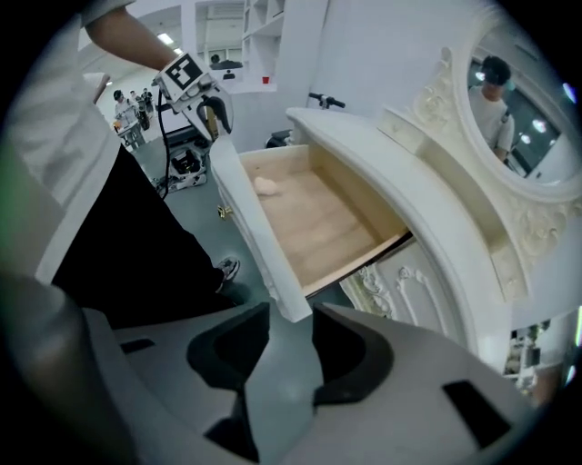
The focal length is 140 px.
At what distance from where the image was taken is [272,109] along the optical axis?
0.719 metres

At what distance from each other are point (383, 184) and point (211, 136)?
1.162 feet

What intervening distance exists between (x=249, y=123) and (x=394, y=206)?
1000mm

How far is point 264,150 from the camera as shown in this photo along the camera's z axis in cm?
28.7

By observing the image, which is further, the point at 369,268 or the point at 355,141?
the point at 369,268

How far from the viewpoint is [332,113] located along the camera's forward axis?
14.84 inches

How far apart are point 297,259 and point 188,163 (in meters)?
1.679

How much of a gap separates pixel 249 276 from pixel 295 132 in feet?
2.582

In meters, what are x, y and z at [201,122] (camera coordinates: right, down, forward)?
(-0.189, -0.235, 0.205)

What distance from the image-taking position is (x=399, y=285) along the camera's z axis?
22.7 centimetres

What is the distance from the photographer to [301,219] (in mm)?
296

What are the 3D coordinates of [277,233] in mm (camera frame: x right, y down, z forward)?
(-29, -2, 271)

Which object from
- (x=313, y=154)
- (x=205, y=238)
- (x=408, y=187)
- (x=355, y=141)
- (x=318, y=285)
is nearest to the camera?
(x=318, y=285)

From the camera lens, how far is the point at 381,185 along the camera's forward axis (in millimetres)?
196

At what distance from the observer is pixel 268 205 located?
0.992 feet

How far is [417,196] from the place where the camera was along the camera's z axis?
0.598 feet

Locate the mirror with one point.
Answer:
(518, 100)

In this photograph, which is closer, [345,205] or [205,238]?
[345,205]
